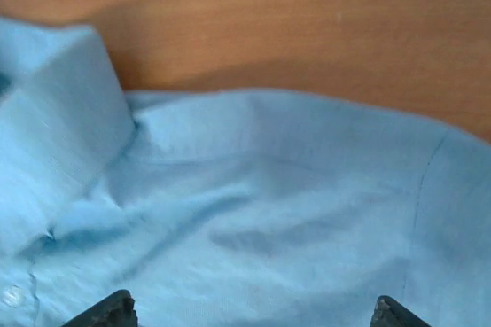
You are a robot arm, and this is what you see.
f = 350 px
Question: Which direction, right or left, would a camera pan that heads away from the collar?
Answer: right

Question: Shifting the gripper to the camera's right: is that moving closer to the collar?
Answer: no

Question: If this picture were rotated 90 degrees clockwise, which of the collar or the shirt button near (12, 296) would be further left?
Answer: the shirt button

